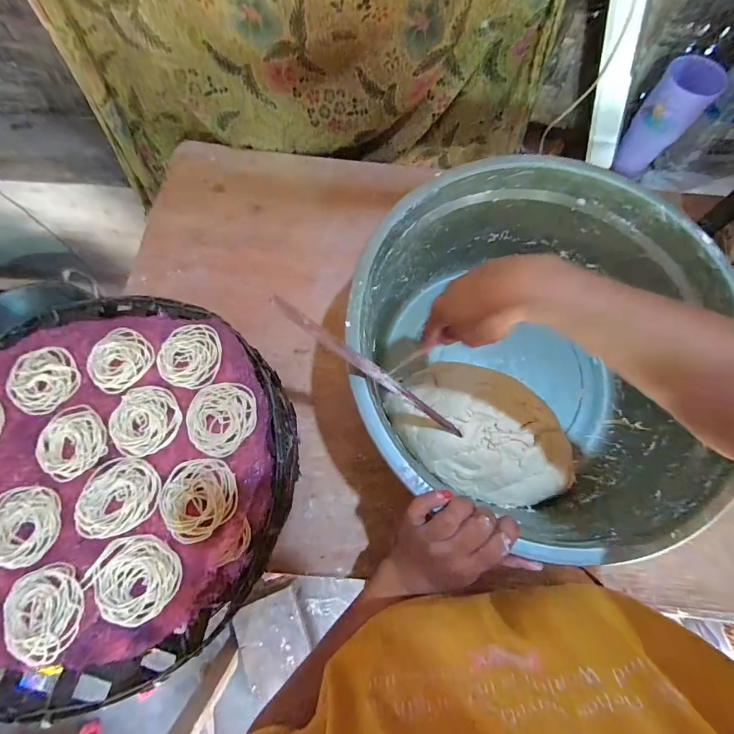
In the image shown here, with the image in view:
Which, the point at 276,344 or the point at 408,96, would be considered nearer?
the point at 276,344

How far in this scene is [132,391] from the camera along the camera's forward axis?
0.407 m

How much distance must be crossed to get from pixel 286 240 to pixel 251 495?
39.7 centimetres

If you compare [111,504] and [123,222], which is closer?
[111,504]

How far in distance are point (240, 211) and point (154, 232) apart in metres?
0.138

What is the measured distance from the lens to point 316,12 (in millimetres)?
499

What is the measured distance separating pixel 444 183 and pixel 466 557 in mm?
378

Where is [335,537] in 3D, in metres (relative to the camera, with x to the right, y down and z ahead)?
(-0.039, 0.211, 0.462)

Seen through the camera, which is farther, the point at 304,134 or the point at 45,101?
the point at 45,101

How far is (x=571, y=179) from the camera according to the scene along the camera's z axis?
1.433 feet

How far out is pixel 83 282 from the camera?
88.9 cm

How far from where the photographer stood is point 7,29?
26.18 inches

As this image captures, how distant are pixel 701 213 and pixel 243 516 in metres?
0.811

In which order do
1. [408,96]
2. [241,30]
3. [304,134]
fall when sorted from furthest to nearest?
[304,134]
[408,96]
[241,30]

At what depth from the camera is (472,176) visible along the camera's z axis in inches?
16.96

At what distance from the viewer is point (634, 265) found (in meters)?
0.461

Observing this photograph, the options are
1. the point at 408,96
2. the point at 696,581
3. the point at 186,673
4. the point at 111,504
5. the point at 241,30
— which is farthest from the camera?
the point at 186,673

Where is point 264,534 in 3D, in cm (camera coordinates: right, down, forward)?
(-9.9, 16.2, 36.2)

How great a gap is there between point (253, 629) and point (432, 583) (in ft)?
3.599

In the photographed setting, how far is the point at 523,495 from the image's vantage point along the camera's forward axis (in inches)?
16.69

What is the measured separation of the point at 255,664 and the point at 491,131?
149.1 cm

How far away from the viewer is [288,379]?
1.680ft

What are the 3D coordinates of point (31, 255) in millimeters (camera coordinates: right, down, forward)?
(-1065, -355, 1186)
